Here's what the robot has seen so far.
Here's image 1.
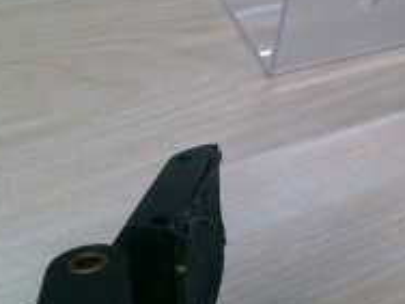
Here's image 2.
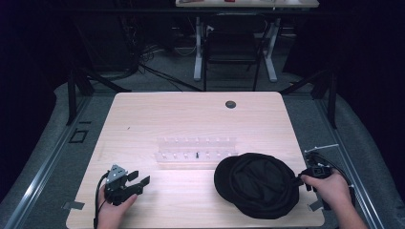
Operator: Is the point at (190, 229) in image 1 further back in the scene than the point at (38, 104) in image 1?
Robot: no
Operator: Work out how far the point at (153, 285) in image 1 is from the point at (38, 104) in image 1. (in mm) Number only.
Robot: 126
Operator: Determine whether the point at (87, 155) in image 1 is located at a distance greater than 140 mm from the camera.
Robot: yes
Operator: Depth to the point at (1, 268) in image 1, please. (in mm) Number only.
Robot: 148
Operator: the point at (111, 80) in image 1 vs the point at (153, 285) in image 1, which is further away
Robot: point at (111, 80) in image 1
